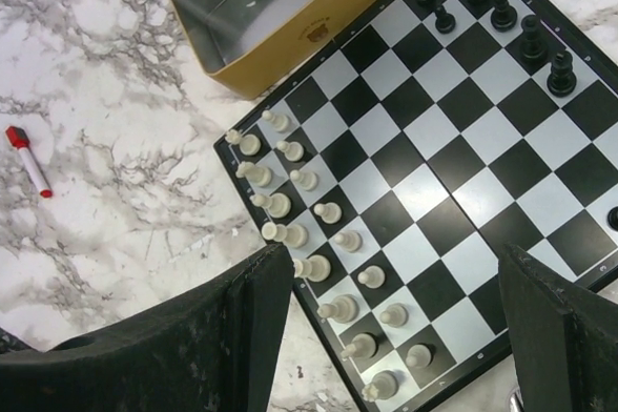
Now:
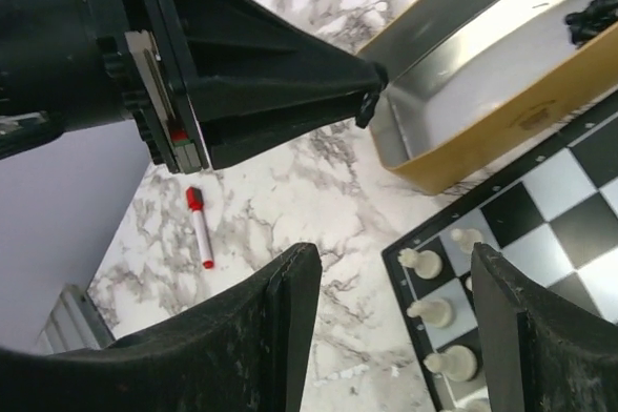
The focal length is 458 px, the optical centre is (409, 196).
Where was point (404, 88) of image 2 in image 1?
[221, 17]
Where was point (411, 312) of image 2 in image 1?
[238, 173]
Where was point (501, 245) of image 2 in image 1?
[301, 121]
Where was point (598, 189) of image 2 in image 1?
[359, 74]
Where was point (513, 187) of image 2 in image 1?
[306, 81]
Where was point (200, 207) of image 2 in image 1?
[26, 144]
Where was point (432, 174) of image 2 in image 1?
[250, 83]
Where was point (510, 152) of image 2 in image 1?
[305, 60]
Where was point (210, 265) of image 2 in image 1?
[49, 194]
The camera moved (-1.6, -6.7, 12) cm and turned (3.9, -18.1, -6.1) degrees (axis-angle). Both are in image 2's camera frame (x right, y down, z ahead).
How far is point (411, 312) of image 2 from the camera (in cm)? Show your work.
In image 1: (238, 173)
Lens distortion: small
Corrected for the turn = (238, 173) rotated by (-3.9, 18.1, 6.1) degrees = (392, 195)
Disparity in y = 195 − 312 = -117 px
Pixels from centre = 195 − 196 = -1 px
Depth = (focal length × move down − pixels from centre × move ahead) / disparity = (458 × (-6.7) − (-1) × 12) / (-117) = (-3068.6 − (-12)) / (-117) = -3056.6 / (-117) = 26.1 cm
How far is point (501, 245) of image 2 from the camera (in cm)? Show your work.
In image 1: (301, 121)
Lens distortion: small
Corrected for the turn = (301, 121) rotated by (-3.9, 18.1, 6.1) degrees = (454, 151)
Disparity in y = 151 − 245 = -94 px
Pixels from centre = 151 − 196 = -45 px
Depth = (focal length × move down − pixels from centre × move ahead) / disparity = (458 × (-6.7) − (-45) × 12) / (-94) = (-3068.6 − (-540)) / (-94) = -2528.6 / (-94) = 26.9 cm
